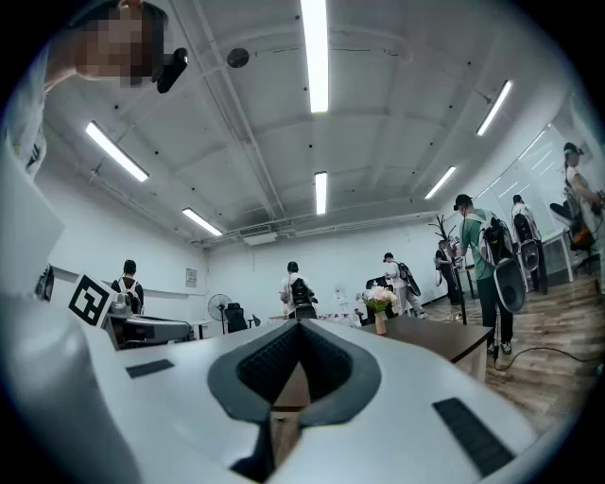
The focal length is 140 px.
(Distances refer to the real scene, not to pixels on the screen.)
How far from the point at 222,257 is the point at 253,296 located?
165.3 cm

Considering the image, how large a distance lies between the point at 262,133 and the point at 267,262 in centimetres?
314.1

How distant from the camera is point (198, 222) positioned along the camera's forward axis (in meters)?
2.531

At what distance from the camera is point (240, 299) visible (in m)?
3.755

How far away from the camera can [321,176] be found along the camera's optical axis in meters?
2.096

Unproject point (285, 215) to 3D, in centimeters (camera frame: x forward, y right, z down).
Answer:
(408.7, -49.1, -94.3)

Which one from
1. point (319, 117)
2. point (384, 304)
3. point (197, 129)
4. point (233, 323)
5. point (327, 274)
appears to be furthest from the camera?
point (327, 274)

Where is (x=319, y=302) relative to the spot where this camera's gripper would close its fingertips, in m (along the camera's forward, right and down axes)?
(3.421, 0.448, 1.350)

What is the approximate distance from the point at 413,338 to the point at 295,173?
3202 mm

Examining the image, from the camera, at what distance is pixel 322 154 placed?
8.453ft

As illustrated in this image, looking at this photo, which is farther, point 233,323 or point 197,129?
point 233,323

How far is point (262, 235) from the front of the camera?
3680 millimetres

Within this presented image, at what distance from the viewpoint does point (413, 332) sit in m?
0.588

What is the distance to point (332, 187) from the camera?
353.1 centimetres

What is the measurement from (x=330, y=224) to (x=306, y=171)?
5.653 feet

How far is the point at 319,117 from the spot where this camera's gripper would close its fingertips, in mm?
2809

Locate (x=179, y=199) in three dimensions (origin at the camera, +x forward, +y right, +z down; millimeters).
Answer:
(2466, -2698, -1039)

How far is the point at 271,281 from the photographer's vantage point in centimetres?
385.5

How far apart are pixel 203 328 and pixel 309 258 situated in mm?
3789

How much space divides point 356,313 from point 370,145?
3317mm

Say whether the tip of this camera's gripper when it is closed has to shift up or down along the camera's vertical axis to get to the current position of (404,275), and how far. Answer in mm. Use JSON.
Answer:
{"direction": "down", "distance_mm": 543}

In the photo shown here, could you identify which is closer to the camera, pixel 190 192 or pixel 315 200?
pixel 190 192

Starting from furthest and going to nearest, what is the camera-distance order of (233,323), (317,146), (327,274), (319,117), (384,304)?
1. (327,274)
2. (233,323)
3. (317,146)
4. (319,117)
5. (384,304)

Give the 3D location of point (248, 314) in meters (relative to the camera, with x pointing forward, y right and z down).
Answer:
(3.601, -1.506, 1.845)

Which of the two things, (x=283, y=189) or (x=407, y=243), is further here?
(x=407, y=243)

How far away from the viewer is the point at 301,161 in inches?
103.73

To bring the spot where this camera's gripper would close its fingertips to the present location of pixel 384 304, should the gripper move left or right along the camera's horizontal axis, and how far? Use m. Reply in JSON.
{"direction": "right", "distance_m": 0.474}
